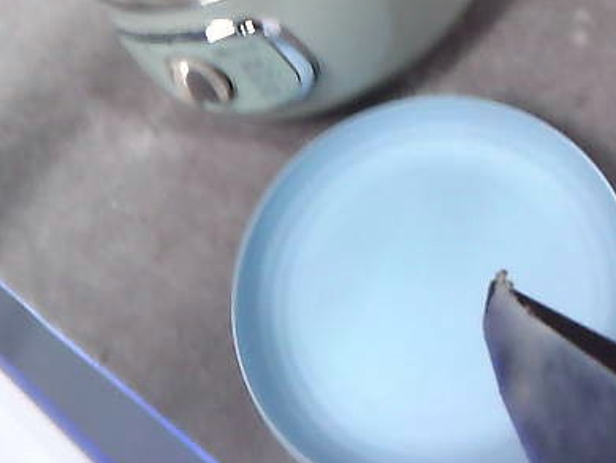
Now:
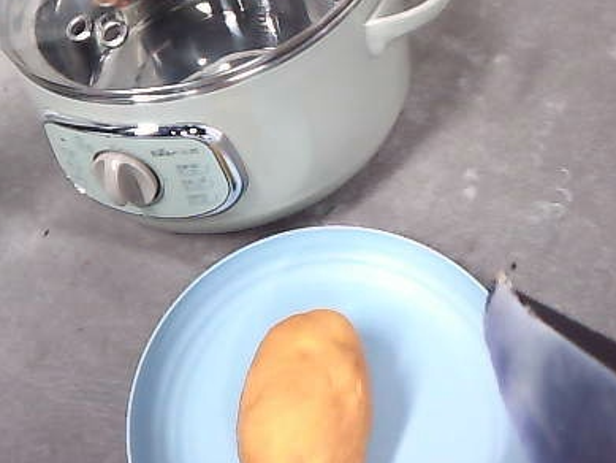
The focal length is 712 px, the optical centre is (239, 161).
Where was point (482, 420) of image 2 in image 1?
[582, 292]
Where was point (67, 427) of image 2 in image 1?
[189, 310]
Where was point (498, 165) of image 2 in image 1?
[615, 0]
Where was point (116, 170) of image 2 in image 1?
[185, 76]
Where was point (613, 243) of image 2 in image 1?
out of view
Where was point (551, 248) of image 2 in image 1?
out of view
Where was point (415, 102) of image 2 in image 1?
out of view
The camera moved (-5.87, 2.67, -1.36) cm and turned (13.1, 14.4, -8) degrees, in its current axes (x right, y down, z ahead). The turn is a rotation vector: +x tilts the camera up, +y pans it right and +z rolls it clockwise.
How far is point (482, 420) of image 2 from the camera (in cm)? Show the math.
Match in image 1: (582, 292)
Lens distortion: small
Without the rotation = (582, 292) rotated by (-13.1, -14.4, 8) degrees = (366, 488)
Disparity in x = 366 − 482 = -116 px
Pixels from centre = 366 − 239 = 127 px
Depth = (focal length × move right − pixels from centre × move ahead) / disparity = (712 × (-5.87) − 127 × (-1.36)) / (-116) = (-4179.44 − (-172.72)) / (-116) = -4006.72 / (-116) = 34.5 cm
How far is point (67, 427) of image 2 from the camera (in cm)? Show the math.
Match in image 1: (189, 310)
Lens distortion: small
Without the rotation = (189, 310) rotated by (-13.1, -14.4, 8) degrees = (-47, 483)
Disparity in x = -47 − 67 = -114 px
Pixels from centre = -47 − 239 = -286 px
Depth = (focal length × move right − pixels from centre × move ahead) / disparity = (712 × (-5.87) − (-286) × (-1.36)) / (-114) = (-4179.44 − 388.96) / (-114) = -4568.4 / (-114) = 40.1 cm
